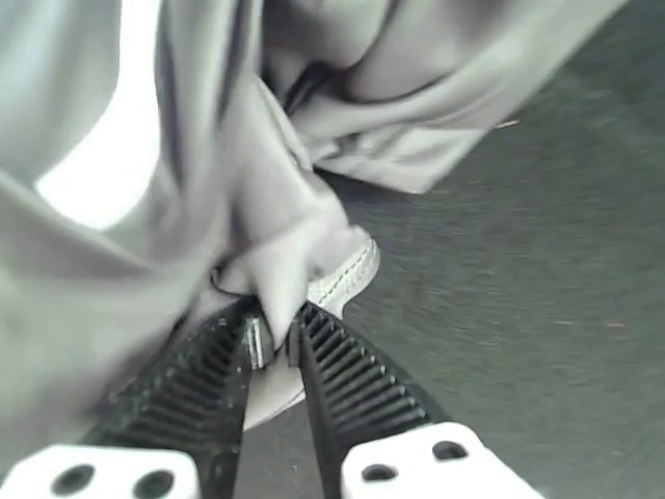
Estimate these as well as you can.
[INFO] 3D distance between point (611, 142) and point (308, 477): 0.17 meters.
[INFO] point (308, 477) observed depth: 0.21 meters.
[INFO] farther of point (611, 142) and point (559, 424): Point (559, 424).
